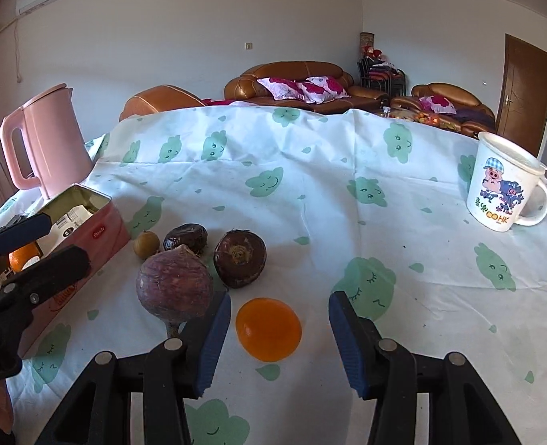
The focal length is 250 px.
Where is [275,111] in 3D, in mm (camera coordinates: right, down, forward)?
(2, -178, 365)

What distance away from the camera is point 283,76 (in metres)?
2.53

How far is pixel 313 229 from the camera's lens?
8.77 inches

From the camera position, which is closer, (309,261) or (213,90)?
(309,261)

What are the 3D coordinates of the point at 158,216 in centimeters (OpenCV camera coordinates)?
(-13.0, -0.8, 25.7)

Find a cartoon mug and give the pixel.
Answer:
(505,186)

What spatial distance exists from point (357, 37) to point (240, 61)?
251.4cm

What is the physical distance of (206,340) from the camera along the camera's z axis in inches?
3.06

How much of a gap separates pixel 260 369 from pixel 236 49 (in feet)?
9.94

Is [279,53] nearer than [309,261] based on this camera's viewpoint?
No

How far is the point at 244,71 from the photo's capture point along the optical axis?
2.50 m

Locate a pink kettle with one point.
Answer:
(49,142)

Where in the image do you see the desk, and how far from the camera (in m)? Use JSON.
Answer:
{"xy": [355, 206], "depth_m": 0.242}

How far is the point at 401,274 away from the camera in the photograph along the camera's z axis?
0.563 feet

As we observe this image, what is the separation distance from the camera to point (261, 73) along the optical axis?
2414mm

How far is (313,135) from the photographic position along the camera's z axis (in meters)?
0.34

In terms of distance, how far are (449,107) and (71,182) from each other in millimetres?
3654

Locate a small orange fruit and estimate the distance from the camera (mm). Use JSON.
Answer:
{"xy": [268, 334], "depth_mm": 121}

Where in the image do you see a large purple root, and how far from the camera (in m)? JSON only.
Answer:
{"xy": [174, 284], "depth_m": 0.129}

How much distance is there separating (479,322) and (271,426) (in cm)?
16.6

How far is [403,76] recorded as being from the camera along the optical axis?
3120mm

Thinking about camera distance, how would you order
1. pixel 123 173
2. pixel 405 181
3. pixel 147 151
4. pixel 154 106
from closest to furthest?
1. pixel 405 181
2. pixel 123 173
3. pixel 147 151
4. pixel 154 106
